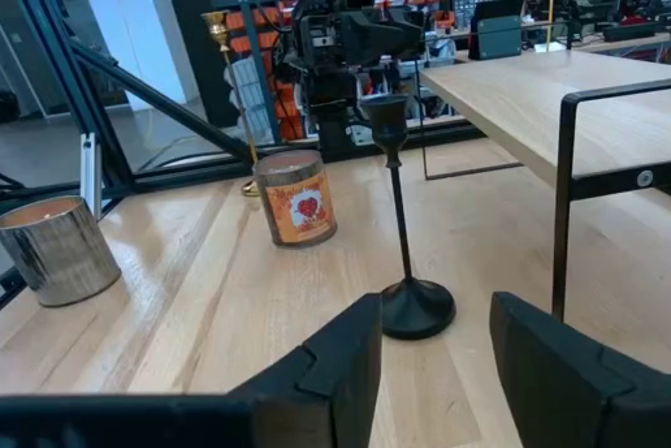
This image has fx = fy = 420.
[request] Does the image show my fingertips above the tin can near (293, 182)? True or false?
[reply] False
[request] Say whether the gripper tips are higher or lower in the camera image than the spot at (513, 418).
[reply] Higher
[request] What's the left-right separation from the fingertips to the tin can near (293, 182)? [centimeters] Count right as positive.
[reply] -11
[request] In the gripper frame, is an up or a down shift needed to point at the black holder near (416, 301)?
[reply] down
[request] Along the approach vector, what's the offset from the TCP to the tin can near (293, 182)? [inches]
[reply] 13
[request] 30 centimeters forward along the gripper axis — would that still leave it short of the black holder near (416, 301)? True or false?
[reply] False
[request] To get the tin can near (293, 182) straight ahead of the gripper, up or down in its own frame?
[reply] down
